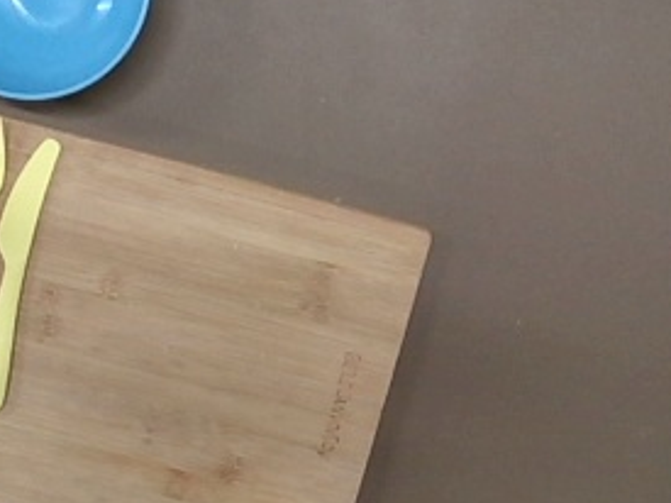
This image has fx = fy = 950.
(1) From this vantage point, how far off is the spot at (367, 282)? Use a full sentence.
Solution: The z-distance from the camera to the spot at (367, 282) is 22.7 inches.
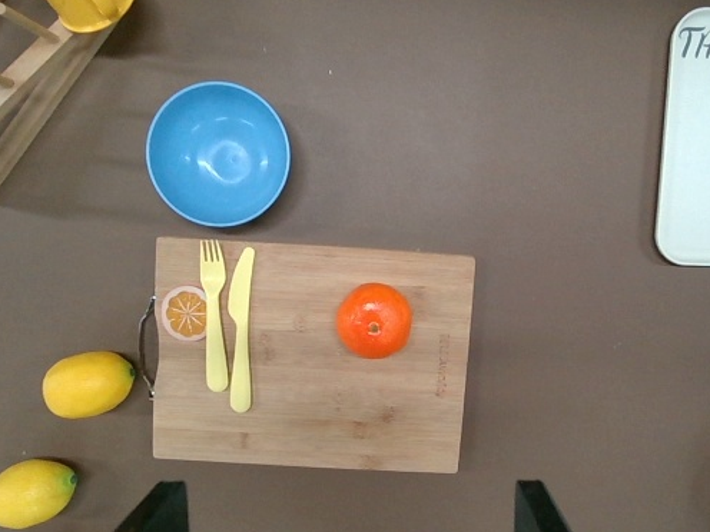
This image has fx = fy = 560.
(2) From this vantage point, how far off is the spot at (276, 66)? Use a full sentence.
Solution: The z-distance from the camera to the spot at (276, 66) is 22.9 inches.
